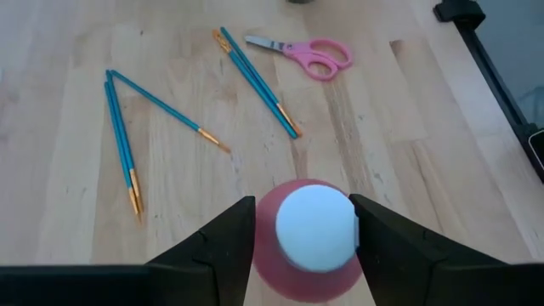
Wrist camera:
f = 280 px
the point at x=345, y=251 z-depth: 8 centimetres
larger camera distance the point at x=320, y=215 or the point at x=70, y=132: The point at x=70, y=132
the point at x=170, y=142 distance from viewpoint: 28 centimetres
